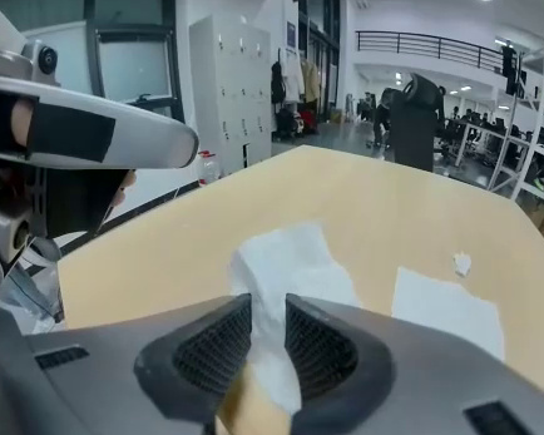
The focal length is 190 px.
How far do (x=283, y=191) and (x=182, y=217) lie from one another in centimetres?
25.0

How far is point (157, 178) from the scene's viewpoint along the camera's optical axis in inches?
69.44

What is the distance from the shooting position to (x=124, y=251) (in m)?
0.295

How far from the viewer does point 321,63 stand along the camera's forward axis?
147.10 inches

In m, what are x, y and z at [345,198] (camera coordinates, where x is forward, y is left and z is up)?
(0.447, -0.180, 0.045)

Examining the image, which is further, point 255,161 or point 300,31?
point 300,31

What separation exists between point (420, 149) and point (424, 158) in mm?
67

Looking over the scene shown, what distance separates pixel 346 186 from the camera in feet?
1.651

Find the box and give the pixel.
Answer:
(253, 430)

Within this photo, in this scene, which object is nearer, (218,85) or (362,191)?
(362,191)

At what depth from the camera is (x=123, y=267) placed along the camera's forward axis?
26.7 centimetres

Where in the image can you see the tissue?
[277,253]

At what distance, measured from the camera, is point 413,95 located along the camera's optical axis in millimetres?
640

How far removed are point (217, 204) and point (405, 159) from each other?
913 mm

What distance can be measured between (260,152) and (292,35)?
2.354 m

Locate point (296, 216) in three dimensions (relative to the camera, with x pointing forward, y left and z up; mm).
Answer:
(390, -50, 2)

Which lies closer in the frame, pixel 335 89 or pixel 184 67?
pixel 184 67

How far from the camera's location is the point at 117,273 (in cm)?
25.5

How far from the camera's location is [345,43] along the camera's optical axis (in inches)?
155.52
